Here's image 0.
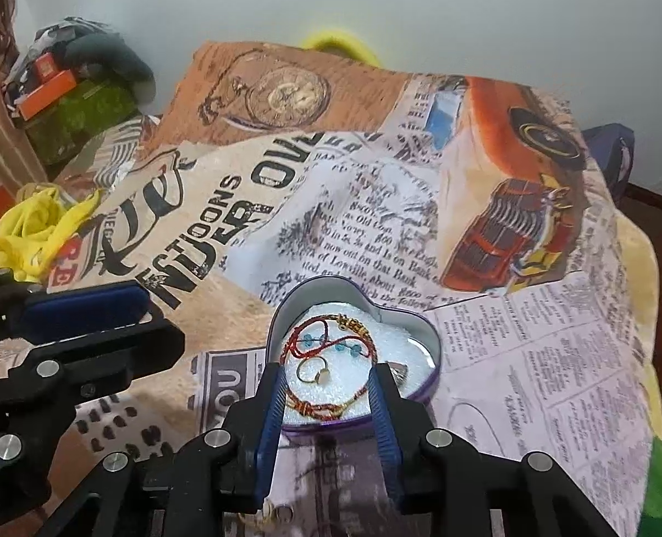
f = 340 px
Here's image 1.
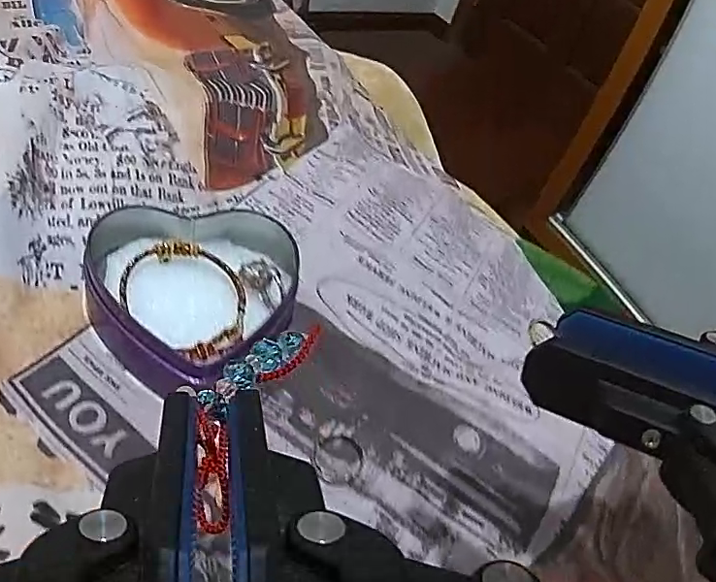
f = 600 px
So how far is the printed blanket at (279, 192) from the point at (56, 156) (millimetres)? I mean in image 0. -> 1597
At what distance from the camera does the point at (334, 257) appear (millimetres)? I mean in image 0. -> 249
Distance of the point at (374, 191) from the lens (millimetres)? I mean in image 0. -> 277
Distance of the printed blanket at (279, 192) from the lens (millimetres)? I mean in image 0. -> 285
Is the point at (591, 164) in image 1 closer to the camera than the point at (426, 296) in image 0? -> no
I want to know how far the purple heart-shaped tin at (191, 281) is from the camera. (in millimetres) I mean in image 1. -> 262
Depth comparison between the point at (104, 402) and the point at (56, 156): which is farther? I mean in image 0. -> point at (56, 156)
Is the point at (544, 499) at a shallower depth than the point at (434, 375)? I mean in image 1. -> yes
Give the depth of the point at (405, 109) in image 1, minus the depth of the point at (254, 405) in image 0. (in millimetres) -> 492
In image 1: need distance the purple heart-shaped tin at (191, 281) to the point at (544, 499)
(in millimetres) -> 191
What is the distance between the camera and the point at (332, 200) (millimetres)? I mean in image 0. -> 264
